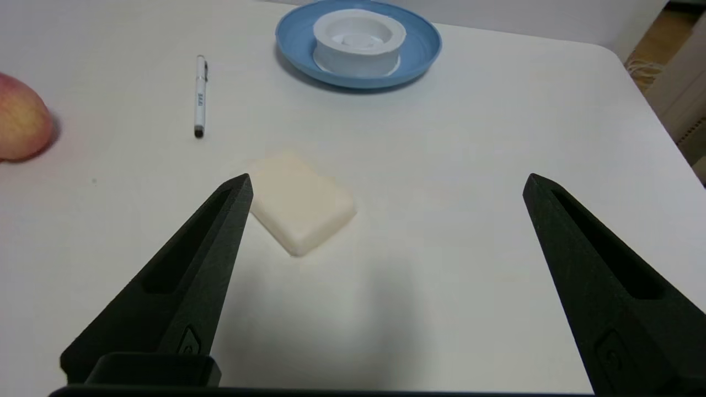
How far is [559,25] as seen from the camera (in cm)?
51.0

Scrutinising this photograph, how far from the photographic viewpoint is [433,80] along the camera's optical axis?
424 millimetres

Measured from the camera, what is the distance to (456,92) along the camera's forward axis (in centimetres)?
41.3

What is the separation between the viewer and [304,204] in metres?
0.262

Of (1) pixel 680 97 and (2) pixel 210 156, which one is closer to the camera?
(2) pixel 210 156

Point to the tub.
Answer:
(358, 42)

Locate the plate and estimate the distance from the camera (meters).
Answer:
(424, 44), 0.453 meters

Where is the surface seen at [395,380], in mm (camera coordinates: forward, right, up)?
(215, 24, -109)

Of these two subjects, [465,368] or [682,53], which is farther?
[682,53]

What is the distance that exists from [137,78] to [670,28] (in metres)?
2.602

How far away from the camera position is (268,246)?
0.880ft

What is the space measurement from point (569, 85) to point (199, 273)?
0.496 metres

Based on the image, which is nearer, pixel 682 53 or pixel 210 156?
pixel 210 156

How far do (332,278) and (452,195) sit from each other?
0.431 ft

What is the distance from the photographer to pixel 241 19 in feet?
1.609

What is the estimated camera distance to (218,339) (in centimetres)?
22.3

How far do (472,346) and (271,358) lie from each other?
0.419ft

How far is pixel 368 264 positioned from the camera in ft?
0.867

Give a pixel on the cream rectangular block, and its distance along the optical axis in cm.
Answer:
(300, 203), 26.2 cm

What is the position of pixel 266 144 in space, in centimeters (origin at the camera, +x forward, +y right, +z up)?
(33.7, -8.4, 5.3)
